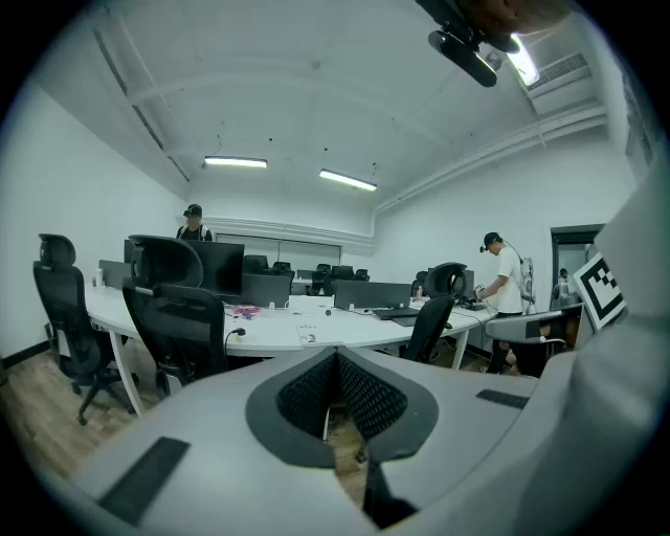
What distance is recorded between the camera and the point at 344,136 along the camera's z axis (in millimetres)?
2359

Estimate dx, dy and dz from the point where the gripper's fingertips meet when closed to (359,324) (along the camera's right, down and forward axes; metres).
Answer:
(0.160, 0.308, 0.890)

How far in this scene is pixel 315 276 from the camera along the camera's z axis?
3.57m

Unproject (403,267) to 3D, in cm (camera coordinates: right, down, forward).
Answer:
(157.7, -3.9, 340.9)

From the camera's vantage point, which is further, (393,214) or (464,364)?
(393,214)

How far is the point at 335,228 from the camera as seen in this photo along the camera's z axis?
4173 mm

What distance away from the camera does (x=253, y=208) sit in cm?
354.2

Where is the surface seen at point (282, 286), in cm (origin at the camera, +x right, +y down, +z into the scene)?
(-39.4, 13.0, 116.2)

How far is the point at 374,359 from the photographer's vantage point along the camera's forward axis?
8.4 cm

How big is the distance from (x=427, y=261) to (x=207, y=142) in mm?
5001

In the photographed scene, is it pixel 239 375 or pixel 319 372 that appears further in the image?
pixel 319 372

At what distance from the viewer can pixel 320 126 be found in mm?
2149

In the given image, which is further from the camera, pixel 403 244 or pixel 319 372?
pixel 403 244

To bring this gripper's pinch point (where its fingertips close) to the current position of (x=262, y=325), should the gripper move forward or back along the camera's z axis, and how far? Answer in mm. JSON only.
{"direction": "forward", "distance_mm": 702}

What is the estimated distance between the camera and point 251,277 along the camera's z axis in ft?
3.57

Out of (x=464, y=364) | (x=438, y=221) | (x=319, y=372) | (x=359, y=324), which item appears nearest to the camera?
(x=319, y=372)

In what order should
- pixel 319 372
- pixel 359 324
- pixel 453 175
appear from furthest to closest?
pixel 453 175
pixel 359 324
pixel 319 372

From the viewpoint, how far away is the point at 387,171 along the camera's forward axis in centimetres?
315.9

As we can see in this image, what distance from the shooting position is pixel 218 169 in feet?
9.79

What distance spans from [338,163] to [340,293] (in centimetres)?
311.1

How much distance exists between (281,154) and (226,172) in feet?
5.29

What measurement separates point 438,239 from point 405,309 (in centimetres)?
206.6

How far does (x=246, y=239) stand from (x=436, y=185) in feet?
15.44

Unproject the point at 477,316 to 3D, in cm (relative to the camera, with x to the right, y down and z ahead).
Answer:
(141.7, 46.9, 120.3)

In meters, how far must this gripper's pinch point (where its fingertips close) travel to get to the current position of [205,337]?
0.56

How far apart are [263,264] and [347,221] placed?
303.7cm

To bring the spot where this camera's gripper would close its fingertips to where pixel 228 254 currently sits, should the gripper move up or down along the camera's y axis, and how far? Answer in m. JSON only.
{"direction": "up", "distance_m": 0.148}
